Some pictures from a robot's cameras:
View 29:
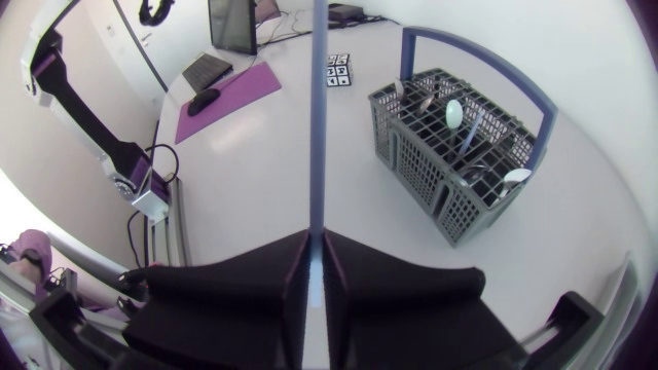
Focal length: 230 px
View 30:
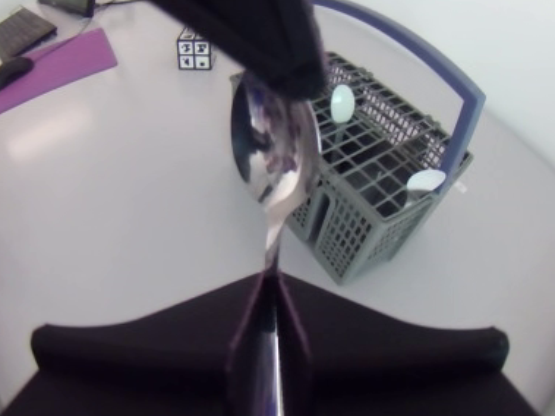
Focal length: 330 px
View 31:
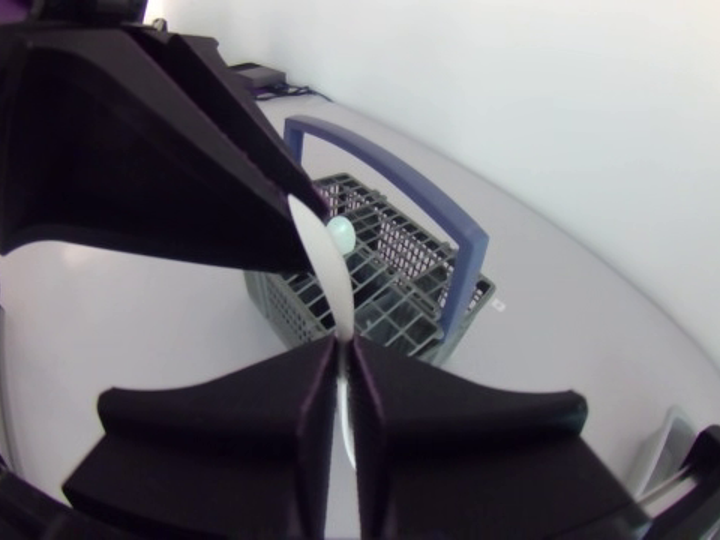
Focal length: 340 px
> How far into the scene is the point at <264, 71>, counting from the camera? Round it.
Its depth is about 92 cm.
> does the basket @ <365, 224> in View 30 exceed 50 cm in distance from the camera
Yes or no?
no
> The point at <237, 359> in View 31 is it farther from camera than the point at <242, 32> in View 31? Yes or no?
no
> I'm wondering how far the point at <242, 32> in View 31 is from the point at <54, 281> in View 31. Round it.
118 cm
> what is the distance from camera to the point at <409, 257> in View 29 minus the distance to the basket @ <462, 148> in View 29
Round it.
The gap is 7 cm.
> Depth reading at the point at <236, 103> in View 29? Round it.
It's about 61 cm away.
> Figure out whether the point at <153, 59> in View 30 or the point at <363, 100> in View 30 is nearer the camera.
It's the point at <363, 100> in View 30.
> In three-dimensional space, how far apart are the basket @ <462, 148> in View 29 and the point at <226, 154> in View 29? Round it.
45 cm
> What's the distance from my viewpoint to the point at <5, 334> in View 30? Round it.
I'd estimate 24 cm.
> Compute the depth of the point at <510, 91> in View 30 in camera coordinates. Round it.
Close to 51 cm.
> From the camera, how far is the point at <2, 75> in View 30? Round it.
Its depth is about 47 cm.
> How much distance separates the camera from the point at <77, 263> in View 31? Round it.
Roughly 39 cm from the viewpoint.
